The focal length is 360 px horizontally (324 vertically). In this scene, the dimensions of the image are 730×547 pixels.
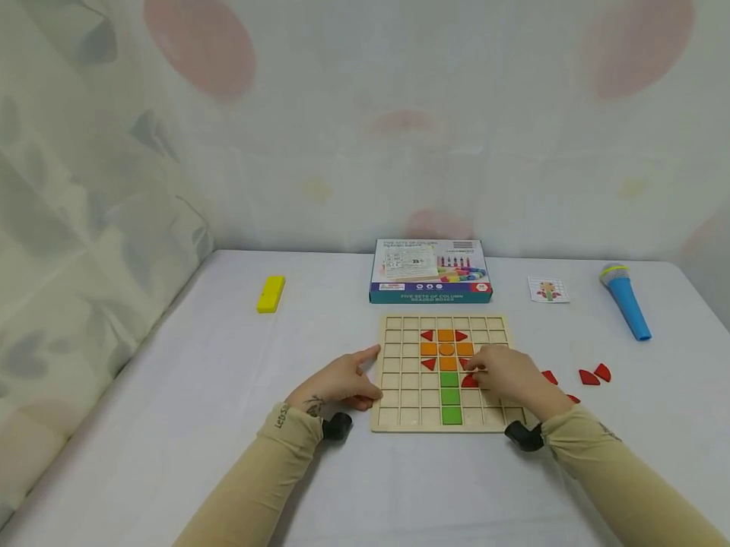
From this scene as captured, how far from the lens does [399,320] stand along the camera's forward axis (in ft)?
2.069

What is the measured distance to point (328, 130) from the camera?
0.625 metres

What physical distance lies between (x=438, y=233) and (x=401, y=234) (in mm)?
83

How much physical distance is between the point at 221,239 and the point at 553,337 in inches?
28.42

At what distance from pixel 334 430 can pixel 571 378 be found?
36.7 centimetres

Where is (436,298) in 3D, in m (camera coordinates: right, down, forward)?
(0.134, 0.051, 0.652)

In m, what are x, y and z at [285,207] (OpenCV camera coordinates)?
(-0.159, -0.150, 0.763)

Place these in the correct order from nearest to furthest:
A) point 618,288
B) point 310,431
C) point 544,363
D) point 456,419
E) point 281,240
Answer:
point 310,431, point 456,419, point 544,363, point 618,288, point 281,240

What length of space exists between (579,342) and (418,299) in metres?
0.291

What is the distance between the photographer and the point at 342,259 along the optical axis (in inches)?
31.09

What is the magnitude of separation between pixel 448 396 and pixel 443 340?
0.361ft

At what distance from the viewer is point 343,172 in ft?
2.241

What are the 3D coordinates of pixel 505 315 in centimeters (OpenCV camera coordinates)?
(25.5, 8.6, 62.0)

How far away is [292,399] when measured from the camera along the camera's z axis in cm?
45.5

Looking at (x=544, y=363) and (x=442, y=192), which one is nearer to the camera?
(x=544, y=363)

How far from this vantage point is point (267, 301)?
70.6 centimetres

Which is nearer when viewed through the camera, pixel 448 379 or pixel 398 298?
pixel 448 379

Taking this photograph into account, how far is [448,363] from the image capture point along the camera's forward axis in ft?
1.826

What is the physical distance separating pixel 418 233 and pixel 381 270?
14.8 centimetres

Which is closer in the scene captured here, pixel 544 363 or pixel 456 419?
pixel 456 419

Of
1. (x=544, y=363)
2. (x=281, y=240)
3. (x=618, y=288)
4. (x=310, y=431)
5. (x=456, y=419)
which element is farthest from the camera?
(x=281, y=240)

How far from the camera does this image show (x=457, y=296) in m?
0.647

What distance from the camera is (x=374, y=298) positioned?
0.665 m
